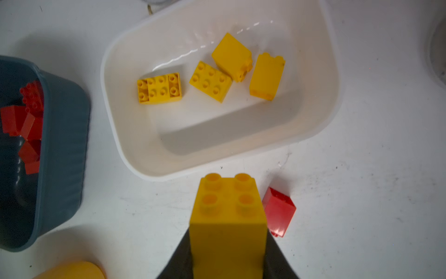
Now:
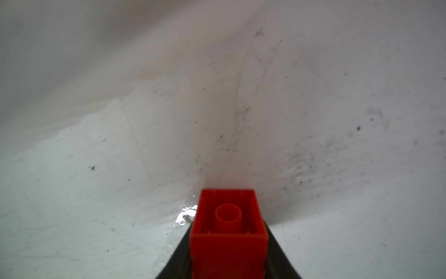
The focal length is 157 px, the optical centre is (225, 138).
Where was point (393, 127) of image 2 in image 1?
[350, 169]
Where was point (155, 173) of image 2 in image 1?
[248, 173]
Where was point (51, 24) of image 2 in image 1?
[227, 117]
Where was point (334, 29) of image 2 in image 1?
[324, 131]
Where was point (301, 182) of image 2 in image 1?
[311, 188]
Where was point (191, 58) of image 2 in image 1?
[272, 133]
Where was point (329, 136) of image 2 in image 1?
[323, 169]
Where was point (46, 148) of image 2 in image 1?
[207, 156]
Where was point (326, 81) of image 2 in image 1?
[322, 148]
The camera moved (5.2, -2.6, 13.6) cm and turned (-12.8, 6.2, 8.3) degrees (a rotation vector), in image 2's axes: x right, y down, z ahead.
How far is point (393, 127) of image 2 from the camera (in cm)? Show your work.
In image 1: (350, 169)
Lens distortion: small
Corrected for the turn = (350, 169) rotated by (12.8, -6.2, -8.3) degrees = (324, 117)
Parallax in x = 324 − 393 = -69 px
Pixels from centre = 324 − 225 = 99 px
Depth = (focal length × move right − pixels from centre × move ahead) / parallax = (157 × 5.2 − 99 × 13.6) / (-69) = (816.4 − 1346.4) / (-69) = -530 / (-69) = 7.7 cm
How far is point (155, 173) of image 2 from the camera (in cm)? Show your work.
In image 1: (248, 173)
Lens distortion: small
Corrected for the turn = (248, 173) rotated by (12.8, -6.2, -8.3) degrees = (233, 135)
Parallax in x = 233 − 155 = 78 px
Pixels from centre = 233 − 225 = 8 px
Depth = (focal length × move right − pixels from centre × move ahead) / parallax = (157 × 5.2 − 8 × 13.6) / 78 = (816.4 − 108.8) / 78 = 707.6 / 78 = 9.1 cm
